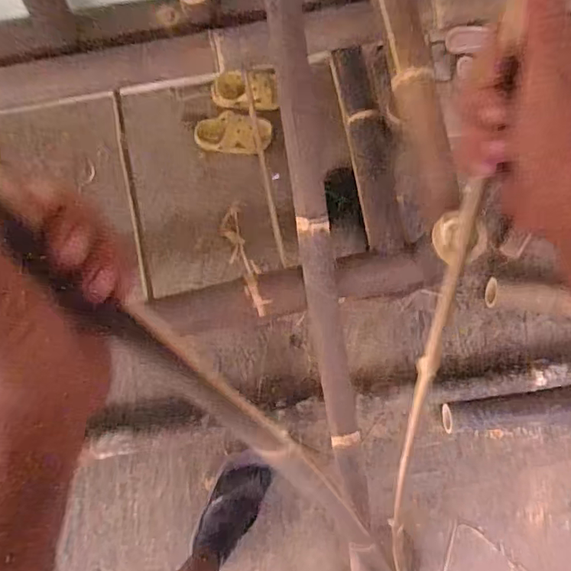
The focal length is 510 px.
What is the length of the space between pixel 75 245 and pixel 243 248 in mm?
356

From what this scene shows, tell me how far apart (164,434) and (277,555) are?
36.4 centimetres

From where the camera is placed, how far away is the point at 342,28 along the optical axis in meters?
0.938

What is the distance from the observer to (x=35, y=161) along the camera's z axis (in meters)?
0.993

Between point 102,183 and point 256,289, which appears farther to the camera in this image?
point 102,183

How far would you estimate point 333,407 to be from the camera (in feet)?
2.921

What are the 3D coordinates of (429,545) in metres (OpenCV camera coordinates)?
(0.331, 0.597, 1.112)

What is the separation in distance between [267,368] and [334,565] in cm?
46.4

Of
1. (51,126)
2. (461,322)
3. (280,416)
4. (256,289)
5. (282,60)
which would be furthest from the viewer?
(461,322)

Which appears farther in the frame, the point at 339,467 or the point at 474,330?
the point at 474,330

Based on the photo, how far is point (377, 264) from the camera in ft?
3.790

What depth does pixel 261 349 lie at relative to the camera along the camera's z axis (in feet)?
3.922

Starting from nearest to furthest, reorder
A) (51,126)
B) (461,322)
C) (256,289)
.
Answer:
(256,289), (51,126), (461,322)

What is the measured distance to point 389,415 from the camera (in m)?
1.157

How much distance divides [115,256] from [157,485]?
0.508 meters

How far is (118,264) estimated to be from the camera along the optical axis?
1149 millimetres

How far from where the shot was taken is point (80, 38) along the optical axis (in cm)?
95.0

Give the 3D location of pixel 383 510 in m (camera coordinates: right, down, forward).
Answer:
(0.224, 0.513, 1.112)

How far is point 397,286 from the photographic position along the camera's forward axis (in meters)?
1.177

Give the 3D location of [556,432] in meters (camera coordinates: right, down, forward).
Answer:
(0.640, 0.347, 1.133)

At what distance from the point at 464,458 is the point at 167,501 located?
2.223 ft

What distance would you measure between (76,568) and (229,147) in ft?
3.189

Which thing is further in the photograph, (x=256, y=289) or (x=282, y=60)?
(x=256, y=289)
